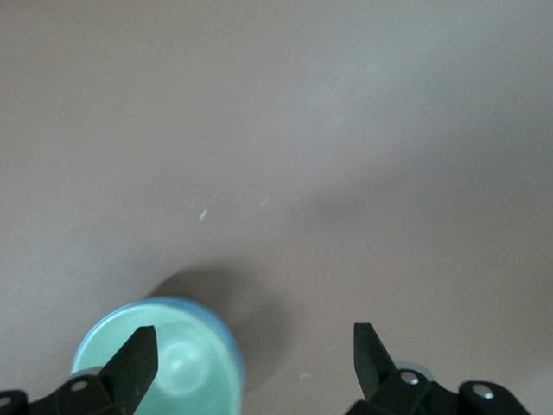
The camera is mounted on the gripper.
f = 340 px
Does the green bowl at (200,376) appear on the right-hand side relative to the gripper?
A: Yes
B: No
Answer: B
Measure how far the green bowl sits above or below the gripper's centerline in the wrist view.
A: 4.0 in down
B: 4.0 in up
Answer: A
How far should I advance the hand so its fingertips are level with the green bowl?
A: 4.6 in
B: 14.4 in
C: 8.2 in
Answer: A
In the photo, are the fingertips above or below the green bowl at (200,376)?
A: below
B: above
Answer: B
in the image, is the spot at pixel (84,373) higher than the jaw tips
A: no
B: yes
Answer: A
